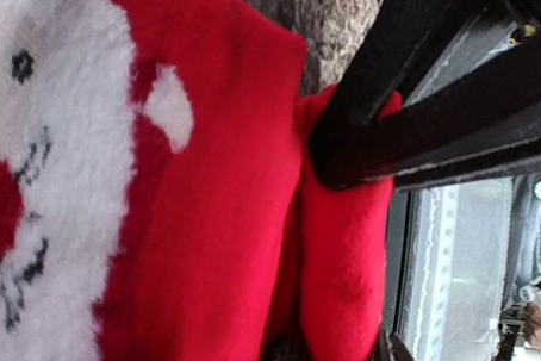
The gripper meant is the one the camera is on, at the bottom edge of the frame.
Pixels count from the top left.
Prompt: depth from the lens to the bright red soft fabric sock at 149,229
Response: 0.057 m

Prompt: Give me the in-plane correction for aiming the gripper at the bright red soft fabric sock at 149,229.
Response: Left by 0.029 m / up by 0.048 m

